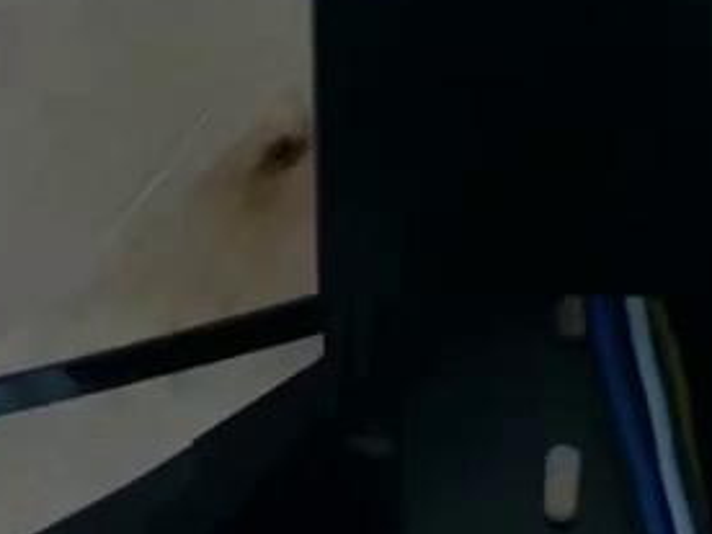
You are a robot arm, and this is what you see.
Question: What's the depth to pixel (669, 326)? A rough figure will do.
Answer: Around 85 millimeters.

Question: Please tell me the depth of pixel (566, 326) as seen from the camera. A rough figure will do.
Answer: Around 88 millimeters.

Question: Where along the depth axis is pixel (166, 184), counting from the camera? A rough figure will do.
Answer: Around 115 millimeters.

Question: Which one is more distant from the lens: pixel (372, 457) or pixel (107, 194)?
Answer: Pixel (107, 194).

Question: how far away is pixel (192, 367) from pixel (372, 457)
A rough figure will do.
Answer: Around 49 millimeters.

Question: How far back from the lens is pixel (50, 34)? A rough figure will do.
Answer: Around 111 millimeters.

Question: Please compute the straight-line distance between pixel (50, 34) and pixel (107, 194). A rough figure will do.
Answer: Around 21 millimeters.

